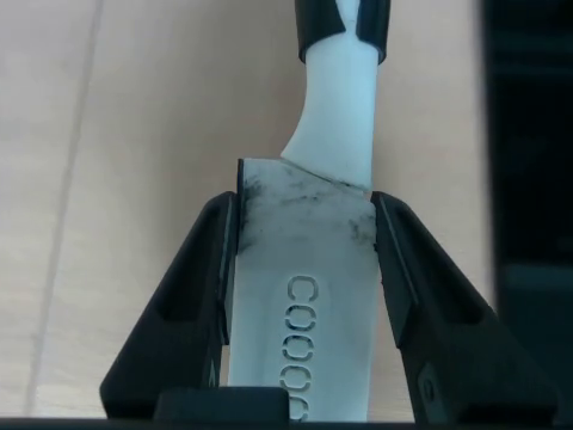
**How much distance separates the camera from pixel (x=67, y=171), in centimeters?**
About 16.2 cm

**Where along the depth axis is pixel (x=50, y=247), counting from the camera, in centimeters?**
About 15.5 cm

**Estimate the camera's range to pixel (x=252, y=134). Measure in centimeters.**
About 16.6 cm

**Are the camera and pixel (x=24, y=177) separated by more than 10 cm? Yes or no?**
Yes

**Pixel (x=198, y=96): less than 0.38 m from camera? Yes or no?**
Yes

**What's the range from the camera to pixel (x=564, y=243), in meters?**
About 0.161 m

